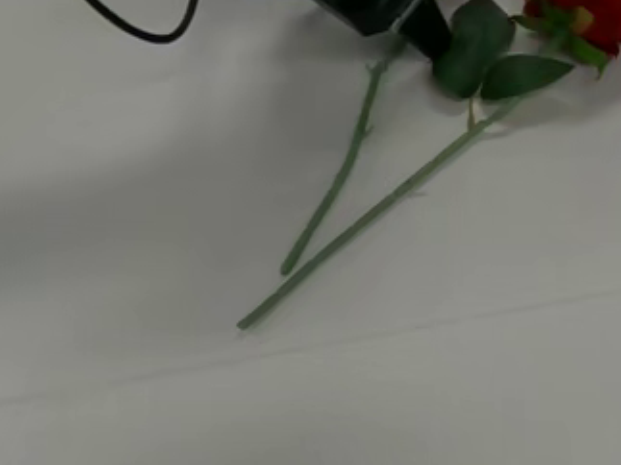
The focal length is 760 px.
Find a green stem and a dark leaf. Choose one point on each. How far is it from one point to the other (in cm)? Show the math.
Green stem: at (462, 143), depth ~ 48.1 cm
Dark leaf: at (479, 31), depth ~ 49.8 cm
Offset across the image ~ 8.0 cm
Depth offset = 49.8 - 48.1 = 1.7 cm
Distance = sqrt(offset across the image**2 + depth offset**2) = sqrt(8.0**2 + 1.7**2) = 8.2 cm
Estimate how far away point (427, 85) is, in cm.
50.5
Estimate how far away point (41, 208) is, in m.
0.50
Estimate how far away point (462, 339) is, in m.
0.42
